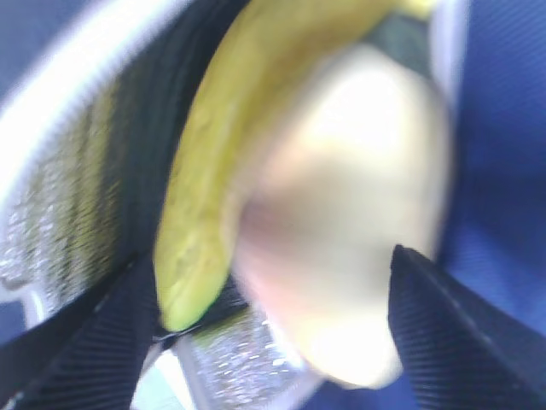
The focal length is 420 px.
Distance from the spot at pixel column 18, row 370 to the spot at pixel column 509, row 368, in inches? 3.0 inches.
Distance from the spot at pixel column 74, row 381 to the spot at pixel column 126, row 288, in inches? 1.0 inches.
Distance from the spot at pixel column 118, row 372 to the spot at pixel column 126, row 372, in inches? 0.2 inches.
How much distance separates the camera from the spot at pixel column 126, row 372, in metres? 0.099 metres.
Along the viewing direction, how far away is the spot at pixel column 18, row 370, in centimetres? 6.6 centimetres.
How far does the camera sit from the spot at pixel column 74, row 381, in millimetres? 74 millimetres.
